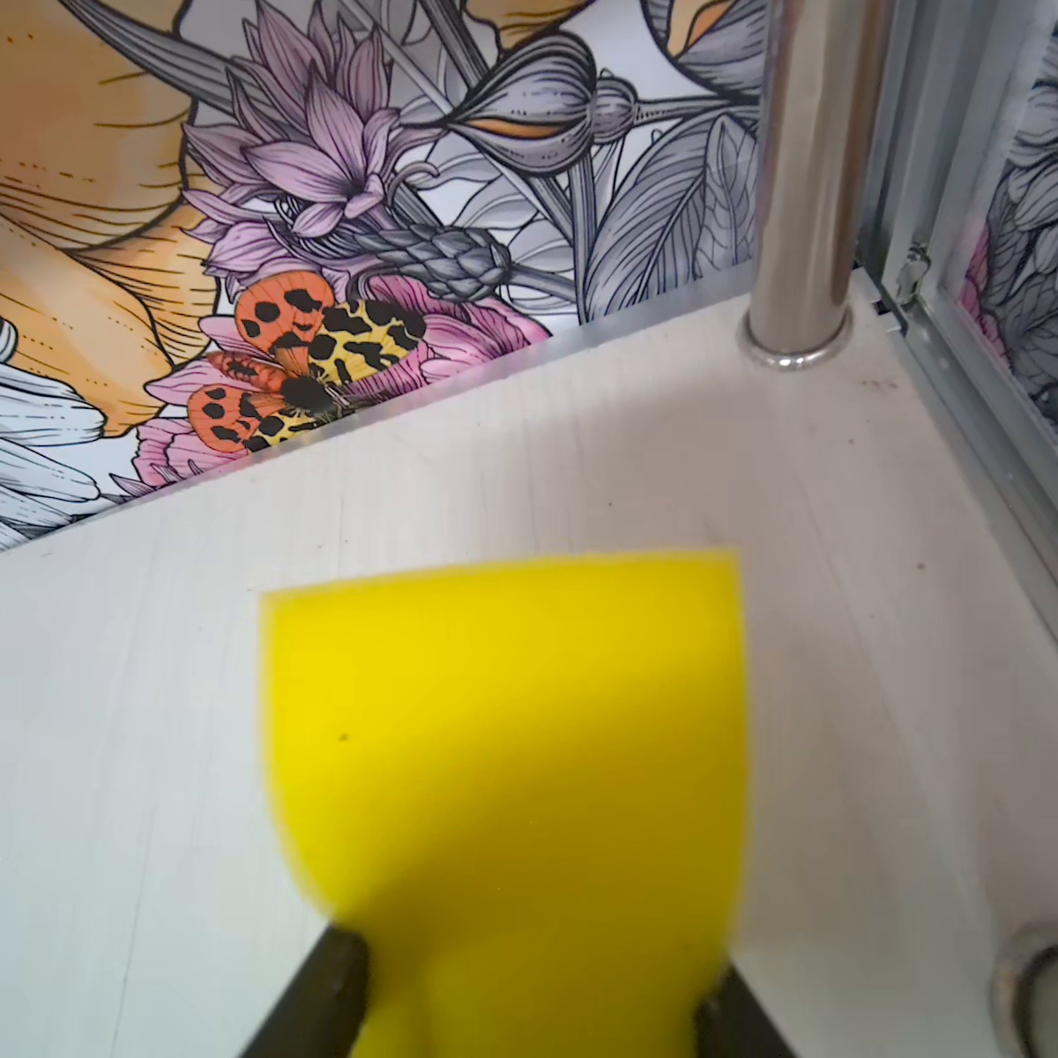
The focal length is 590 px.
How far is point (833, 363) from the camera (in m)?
0.179
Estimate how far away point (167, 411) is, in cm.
34.3
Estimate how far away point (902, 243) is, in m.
0.279
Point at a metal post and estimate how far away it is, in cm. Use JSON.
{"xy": [827, 60], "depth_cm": 12.4}
